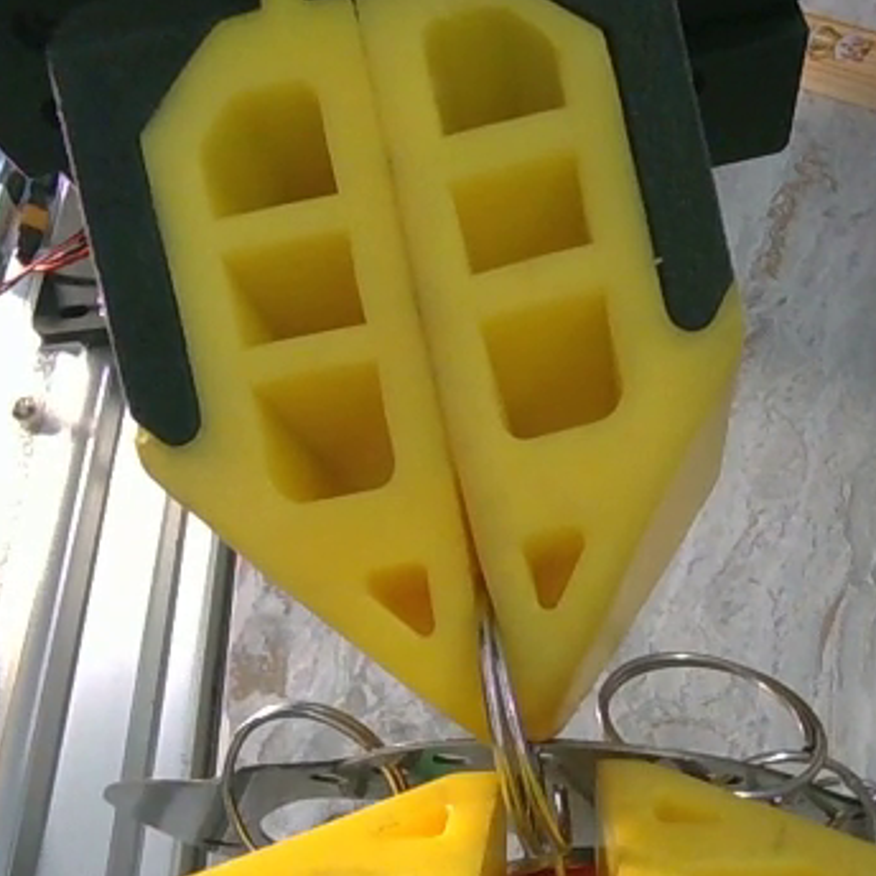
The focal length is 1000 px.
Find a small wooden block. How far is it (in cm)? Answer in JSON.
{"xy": [851, 62], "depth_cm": 39.7}
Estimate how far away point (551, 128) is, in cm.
8.1
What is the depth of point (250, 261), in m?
0.08
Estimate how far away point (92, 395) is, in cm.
36.1
